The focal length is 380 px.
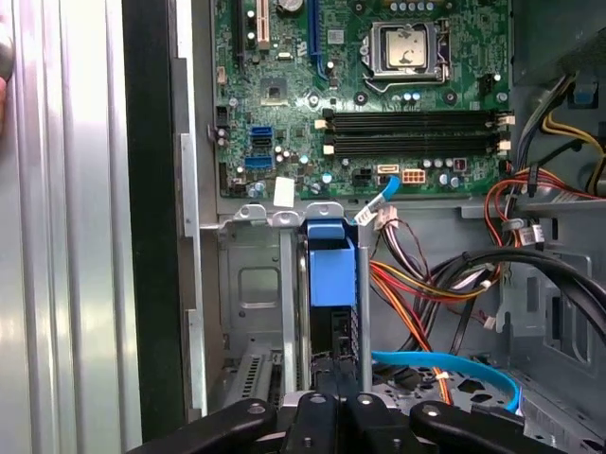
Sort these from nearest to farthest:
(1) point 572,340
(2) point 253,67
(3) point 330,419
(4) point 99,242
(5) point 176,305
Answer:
(3) point 330,419
(5) point 176,305
(1) point 572,340
(2) point 253,67
(4) point 99,242

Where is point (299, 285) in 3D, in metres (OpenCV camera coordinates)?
(-0.002, 0.026, 0.182)

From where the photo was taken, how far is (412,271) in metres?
0.293

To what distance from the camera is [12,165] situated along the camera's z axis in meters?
0.325

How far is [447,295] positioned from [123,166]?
0.935 ft

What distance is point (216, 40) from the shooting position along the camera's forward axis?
0.308m

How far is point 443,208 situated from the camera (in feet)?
1.068

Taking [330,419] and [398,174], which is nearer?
[330,419]

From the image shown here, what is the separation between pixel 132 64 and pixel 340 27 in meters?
0.211

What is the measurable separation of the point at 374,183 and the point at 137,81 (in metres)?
0.205

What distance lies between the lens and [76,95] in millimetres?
324

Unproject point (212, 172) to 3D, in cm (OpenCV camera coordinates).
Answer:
(-7.4, -4.8, 30.5)

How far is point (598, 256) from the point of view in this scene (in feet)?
0.741

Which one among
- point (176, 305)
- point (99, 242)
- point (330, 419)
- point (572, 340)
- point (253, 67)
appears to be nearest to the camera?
point (330, 419)

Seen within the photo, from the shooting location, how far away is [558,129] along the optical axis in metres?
0.278

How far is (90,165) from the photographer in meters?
0.327

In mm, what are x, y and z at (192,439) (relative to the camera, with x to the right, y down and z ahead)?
(-28, 53, 94)

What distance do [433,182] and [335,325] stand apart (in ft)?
0.605

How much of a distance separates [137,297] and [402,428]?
0.115m

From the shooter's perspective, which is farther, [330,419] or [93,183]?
[93,183]

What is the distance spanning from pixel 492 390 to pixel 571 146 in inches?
8.61

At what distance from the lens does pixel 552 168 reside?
1.066 ft
